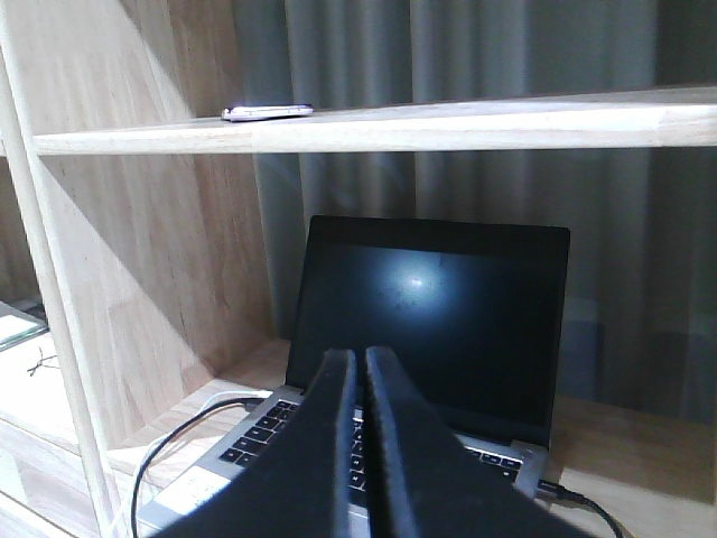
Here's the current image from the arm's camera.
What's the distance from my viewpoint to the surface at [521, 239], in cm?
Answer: 57.4 centimeters.
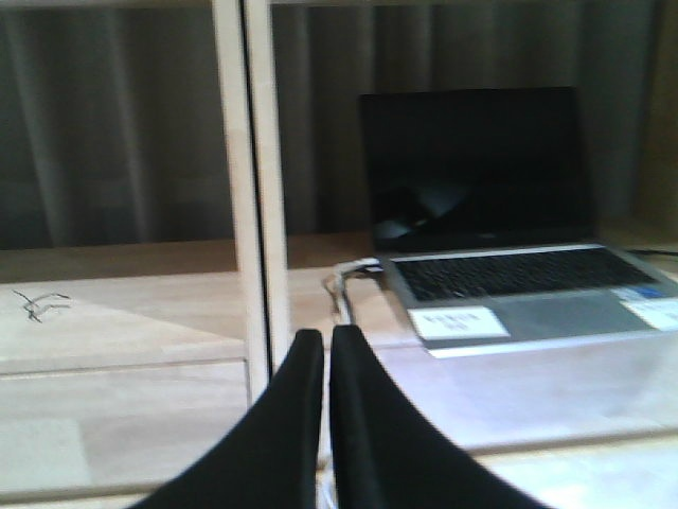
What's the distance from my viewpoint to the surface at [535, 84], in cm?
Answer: 78.7 centimeters.
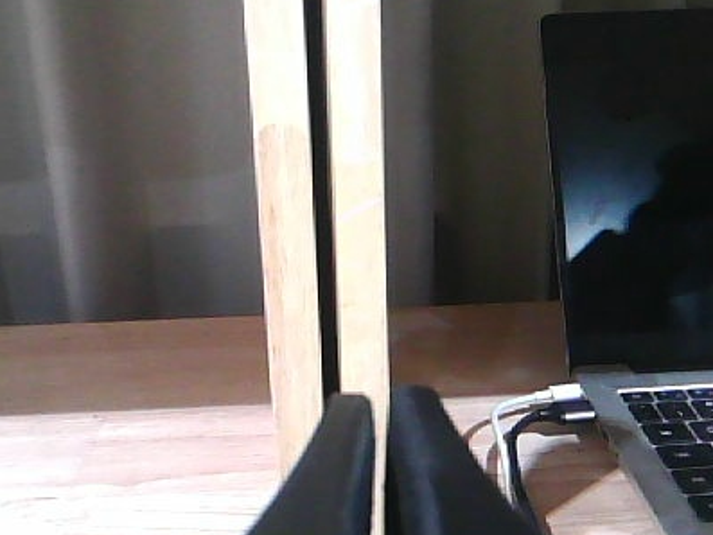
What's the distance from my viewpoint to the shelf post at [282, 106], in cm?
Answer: 27.3 centimeters.
